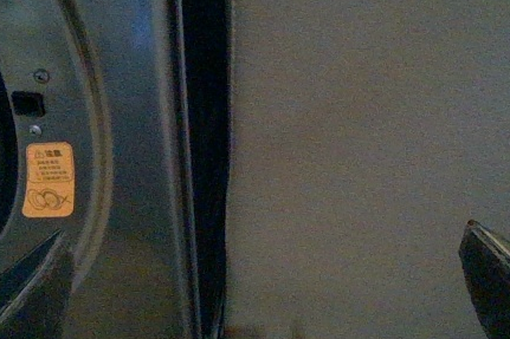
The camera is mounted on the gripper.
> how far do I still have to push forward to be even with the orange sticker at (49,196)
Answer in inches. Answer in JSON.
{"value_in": 6.1}
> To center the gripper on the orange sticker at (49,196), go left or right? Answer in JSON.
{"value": "left"}
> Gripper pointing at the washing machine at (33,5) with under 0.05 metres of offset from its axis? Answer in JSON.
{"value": false}
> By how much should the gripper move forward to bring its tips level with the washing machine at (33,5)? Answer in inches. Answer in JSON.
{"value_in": 5.9}
